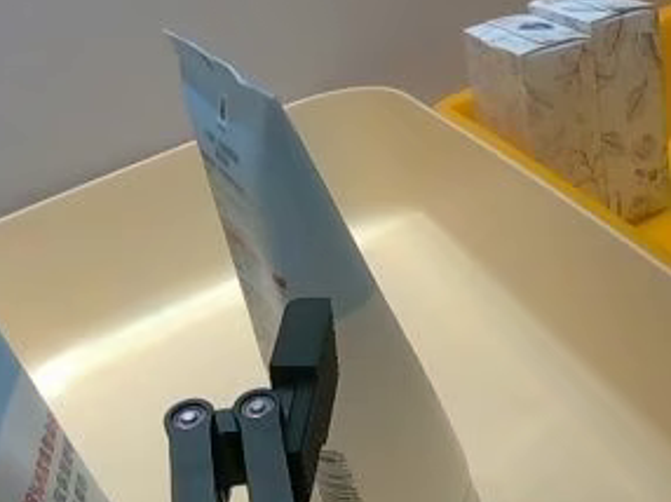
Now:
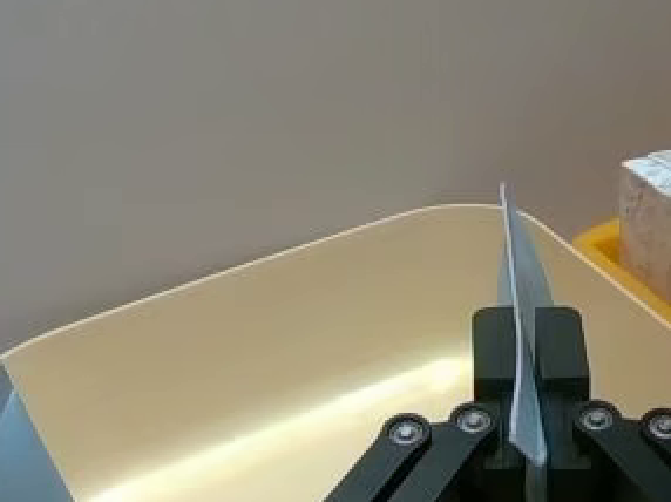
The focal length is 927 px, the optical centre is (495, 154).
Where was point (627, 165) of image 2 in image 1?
[468, 31]
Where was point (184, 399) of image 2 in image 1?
[114, 279]
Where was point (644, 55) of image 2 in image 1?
out of view
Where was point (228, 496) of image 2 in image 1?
[157, 354]
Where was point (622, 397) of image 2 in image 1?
[477, 228]
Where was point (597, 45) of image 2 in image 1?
out of view
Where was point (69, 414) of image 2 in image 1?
[12, 295]
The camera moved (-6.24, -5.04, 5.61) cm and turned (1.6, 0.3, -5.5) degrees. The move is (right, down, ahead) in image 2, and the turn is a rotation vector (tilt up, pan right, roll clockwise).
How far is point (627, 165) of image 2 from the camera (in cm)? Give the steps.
Same point in image 1: (468, 31)
Lens distortion: small
Without the rotation = (468, 31) rotated by (-1.6, -0.3, 5.5) degrees = (474, 55)
Disparity in x = 474 − 627 = -153 px
Pixels from centre = 474 − 495 = -21 px
Depth = (focal length × move right − pixels from centre × move ahead) / disparity = (927 × (-6.24) − (-21) × 5.61) / (-153) = (-5784.48 − (-117.81)) / (-153) = -5666.67 / (-153) = 37.0 cm
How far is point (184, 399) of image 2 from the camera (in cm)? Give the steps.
Same point in image 1: (114, 279)
Lens distortion: small
Without the rotation = (114, 279) rotated by (-1.6, -0.3, 5.5) degrees = (95, 268)
Disparity in y = 268 − 399 = -131 px
Pixels from centre = 268 − 154 = 114 px
Depth = (focal length × move down − pixels from centre × move ahead) / disparity = (927 × (-5.04) − 114 × 5.61) / (-131) = (-4672.08 − 639.54) / (-131) = -5311.62 / (-131) = 40.5 cm
